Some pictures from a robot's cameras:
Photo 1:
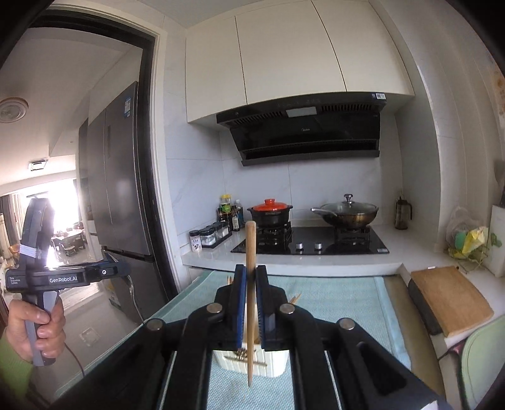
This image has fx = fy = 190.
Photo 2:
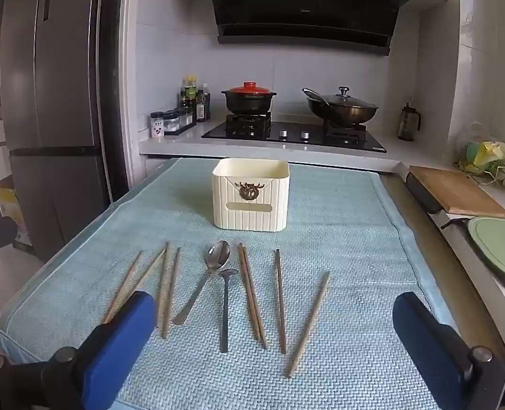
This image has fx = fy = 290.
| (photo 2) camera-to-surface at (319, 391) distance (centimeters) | 28.6 |
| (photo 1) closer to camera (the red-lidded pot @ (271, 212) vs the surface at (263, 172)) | red-lidded pot @ (271, 212) |
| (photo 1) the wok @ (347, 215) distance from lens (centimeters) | 77.9 |
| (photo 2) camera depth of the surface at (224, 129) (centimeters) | 128.2 |
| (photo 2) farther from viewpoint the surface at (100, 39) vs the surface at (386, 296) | surface at (100, 39) |
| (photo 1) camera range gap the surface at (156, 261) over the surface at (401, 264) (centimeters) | 39.8 |
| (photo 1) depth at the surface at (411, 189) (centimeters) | 81.7 |
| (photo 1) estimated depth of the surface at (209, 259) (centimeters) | 89.6 |
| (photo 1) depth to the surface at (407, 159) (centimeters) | 81.9 |
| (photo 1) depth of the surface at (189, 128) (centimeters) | 102.5 |
